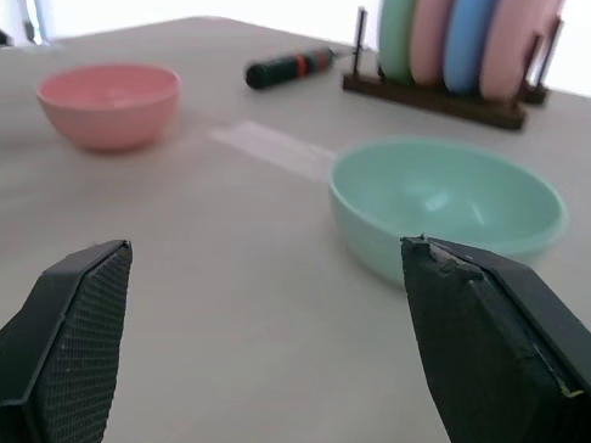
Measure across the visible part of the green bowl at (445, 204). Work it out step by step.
True span ≈ 12.7 cm
Endpoints: (336, 221), (553, 188)
Span in the image = √((553 − 336)² + (221 − 188)²) = 219 px
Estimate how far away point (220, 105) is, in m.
0.548
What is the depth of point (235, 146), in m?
0.450
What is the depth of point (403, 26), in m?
0.498
